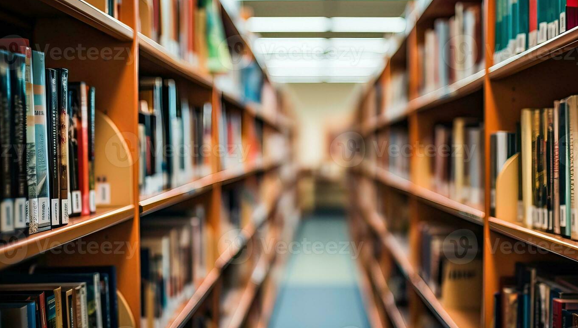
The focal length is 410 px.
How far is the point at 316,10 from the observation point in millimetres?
3724

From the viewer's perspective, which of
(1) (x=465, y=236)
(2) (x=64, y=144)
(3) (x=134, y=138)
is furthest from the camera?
(1) (x=465, y=236)

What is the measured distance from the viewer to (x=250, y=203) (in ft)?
9.02

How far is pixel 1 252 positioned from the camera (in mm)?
591

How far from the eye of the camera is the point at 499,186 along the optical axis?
102 centimetres

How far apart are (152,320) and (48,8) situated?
87 centimetres

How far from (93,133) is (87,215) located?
0.19 meters

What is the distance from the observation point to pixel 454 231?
1.68 metres

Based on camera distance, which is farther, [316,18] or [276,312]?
[316,18]

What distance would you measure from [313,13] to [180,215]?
273 centimetres

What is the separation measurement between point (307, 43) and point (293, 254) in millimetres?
2594

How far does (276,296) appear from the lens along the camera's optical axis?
3544mm

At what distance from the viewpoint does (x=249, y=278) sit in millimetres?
2632

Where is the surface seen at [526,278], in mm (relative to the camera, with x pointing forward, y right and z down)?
(999, 611, 293)

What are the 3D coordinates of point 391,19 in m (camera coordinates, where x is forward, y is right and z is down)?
(3.92, 1.01, -1.42)

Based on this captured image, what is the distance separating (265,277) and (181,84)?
6.71ft

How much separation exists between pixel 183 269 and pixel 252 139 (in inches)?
57.0

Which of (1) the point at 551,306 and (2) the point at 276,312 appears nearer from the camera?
(1) the point at 551,306

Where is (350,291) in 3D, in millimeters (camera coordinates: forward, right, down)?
(3648, 564, 1152)

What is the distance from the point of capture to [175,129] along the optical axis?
1.41 m

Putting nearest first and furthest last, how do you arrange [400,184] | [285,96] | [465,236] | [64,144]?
1. [64,144]
2. [465,236]
3. [400,184]
4. [285,96]

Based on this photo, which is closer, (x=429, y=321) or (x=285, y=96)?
(x=429, y=321)

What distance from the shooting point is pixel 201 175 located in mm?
1729
